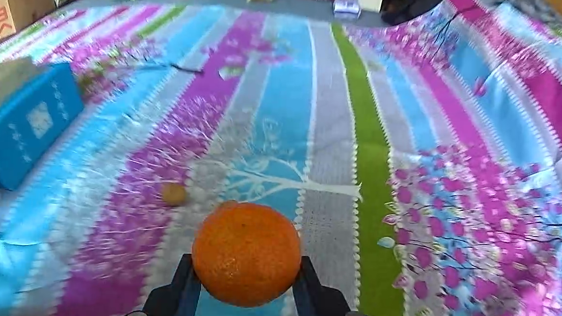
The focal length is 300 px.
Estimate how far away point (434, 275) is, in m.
0.229
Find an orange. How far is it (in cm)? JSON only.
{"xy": [246, 249], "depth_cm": 9.6}
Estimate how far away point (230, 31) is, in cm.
59.6
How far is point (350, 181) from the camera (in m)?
0.306
